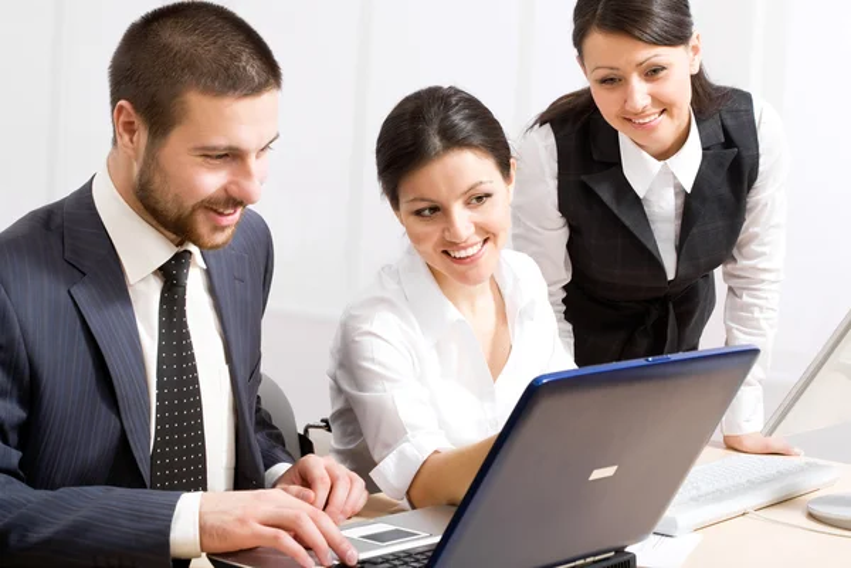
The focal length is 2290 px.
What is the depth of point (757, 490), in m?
2.522
